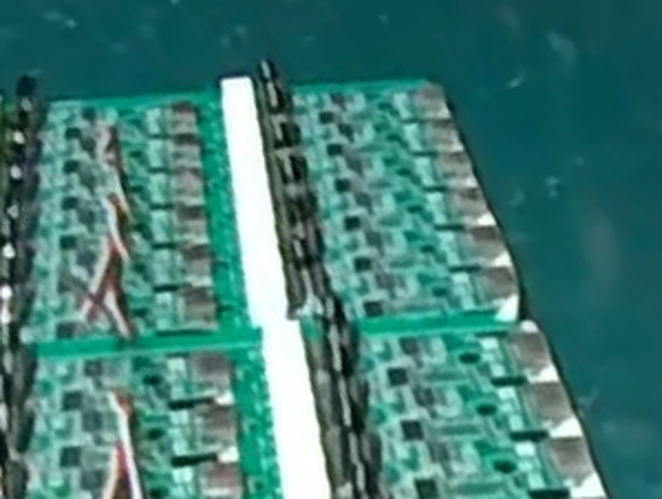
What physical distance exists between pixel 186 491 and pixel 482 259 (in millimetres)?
92

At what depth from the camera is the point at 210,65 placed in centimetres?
41.5

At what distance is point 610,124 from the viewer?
38.2cm

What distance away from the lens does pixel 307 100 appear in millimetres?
382

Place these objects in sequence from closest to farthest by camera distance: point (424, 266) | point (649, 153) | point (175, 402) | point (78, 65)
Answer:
1. point (175, 402)
2. point (424, 266)
3. point (649, 153)
4. point (78, 65)

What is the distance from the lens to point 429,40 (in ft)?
1.357

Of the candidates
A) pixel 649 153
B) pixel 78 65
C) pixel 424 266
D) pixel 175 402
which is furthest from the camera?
pixel 78 65

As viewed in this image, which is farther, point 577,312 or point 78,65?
point 78,65

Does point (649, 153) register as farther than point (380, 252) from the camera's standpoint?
Yes

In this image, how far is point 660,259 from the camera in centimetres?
33.3

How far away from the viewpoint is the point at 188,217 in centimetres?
33.9

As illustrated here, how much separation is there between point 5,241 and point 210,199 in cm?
4.9

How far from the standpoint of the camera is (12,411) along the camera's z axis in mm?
284

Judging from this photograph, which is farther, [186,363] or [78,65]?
[78,65]

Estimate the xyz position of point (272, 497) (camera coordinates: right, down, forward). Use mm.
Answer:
(-10, 44, 268)

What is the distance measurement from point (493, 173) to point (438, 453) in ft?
0.324

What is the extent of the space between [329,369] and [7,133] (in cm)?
11.7

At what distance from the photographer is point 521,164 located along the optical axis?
362 mm

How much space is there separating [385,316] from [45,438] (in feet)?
0.243

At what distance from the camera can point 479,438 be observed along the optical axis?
0.283 m

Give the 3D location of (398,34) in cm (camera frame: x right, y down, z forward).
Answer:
(1.9, -6.1, 42.2)

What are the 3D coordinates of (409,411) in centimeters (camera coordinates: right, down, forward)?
(1.5, 3.1, 28.9)
